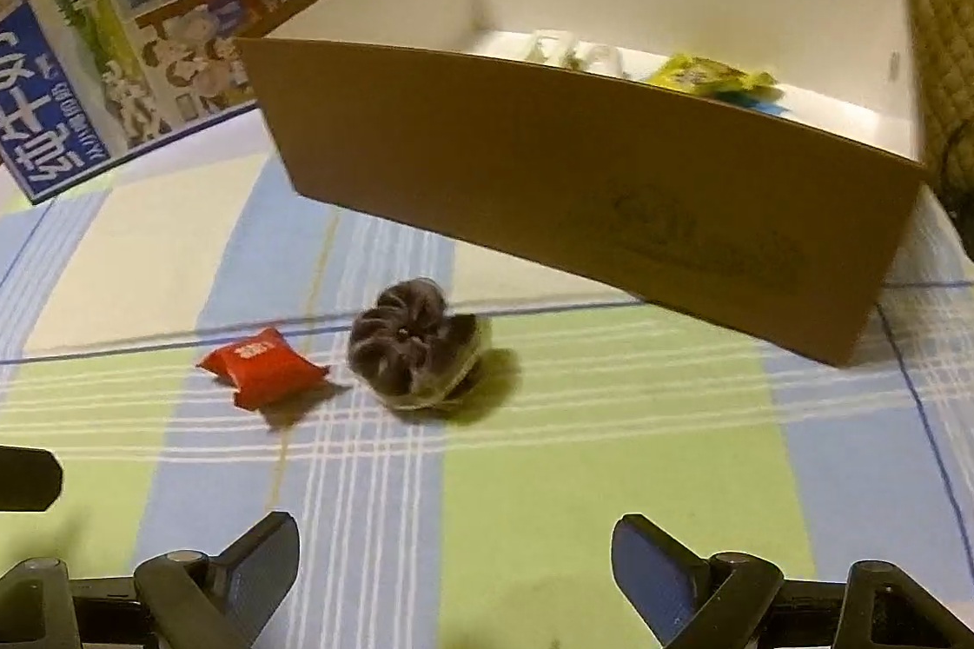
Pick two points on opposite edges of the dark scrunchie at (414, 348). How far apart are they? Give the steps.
Real size ≈ 4.9 cm
Edge pixels: (371, 393), (452, 312)
Apparent size = sqrt((452 - 371)^2 + (393 - 312)^2) = 115 px
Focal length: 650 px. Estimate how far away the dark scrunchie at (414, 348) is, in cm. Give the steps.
Distance from the camera = focal length * real size / apparent size = 650 * 4.9 / 115 = 27.7 cm
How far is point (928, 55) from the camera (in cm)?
50.2
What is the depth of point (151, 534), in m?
0.275
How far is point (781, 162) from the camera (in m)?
0.205
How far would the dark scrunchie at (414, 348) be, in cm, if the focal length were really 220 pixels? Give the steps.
Distance from the camera = focal length * real size / apparent size = 220 * 4.9 / 115 = 9.4 cm
